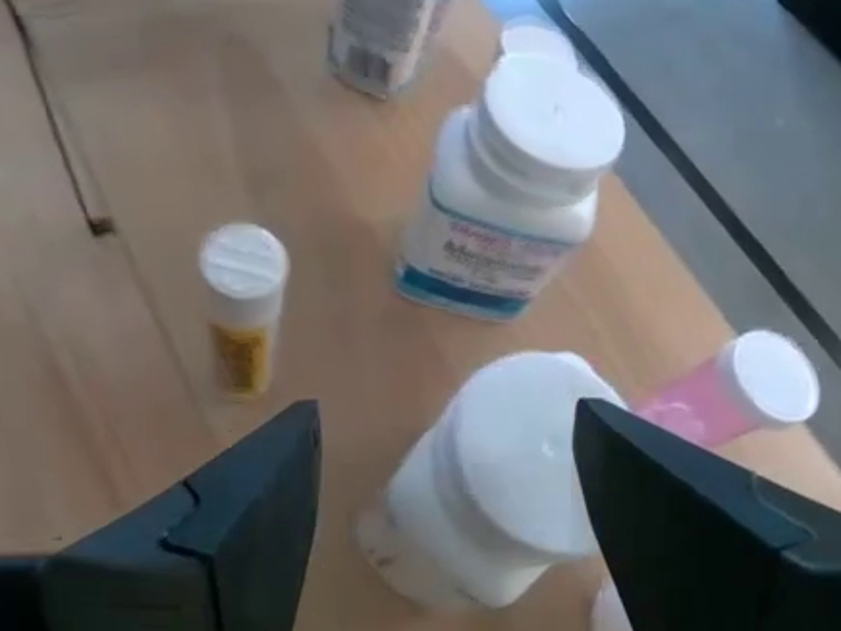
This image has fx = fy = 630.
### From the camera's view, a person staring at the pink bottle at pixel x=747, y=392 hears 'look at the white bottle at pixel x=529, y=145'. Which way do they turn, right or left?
left

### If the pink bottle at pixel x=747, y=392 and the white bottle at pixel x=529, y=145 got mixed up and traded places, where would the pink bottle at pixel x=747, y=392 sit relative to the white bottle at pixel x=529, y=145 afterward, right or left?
left

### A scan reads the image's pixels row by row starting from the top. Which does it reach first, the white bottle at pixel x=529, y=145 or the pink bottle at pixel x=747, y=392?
the white bottle

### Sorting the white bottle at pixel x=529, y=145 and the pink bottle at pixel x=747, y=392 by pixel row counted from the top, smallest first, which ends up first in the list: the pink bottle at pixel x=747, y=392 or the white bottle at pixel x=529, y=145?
the white bottle

